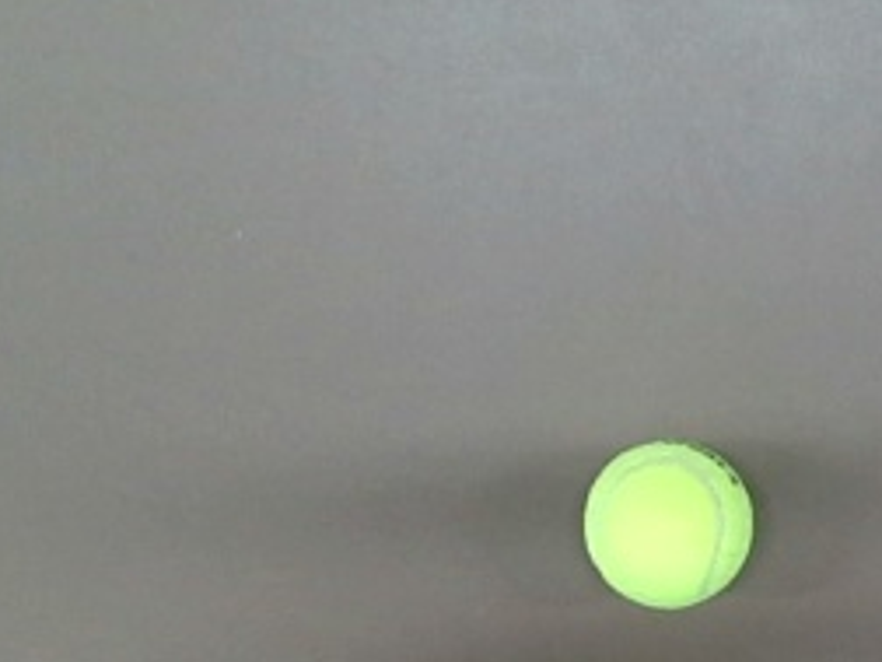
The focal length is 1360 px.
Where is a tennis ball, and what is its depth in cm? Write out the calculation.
Position in the image: (670, 523)
Edge pixels: (582, 527), (754, 527)
Size in the image = 754 - 582 = 172 px
Physical size ~ 6.4 cm
Distance from the camera = focal length * physical size / size in the image = 1360 * 6.4 / 172 = 50.6 cm
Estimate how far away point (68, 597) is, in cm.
58.3
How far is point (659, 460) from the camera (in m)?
0.493
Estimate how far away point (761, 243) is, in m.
0.545
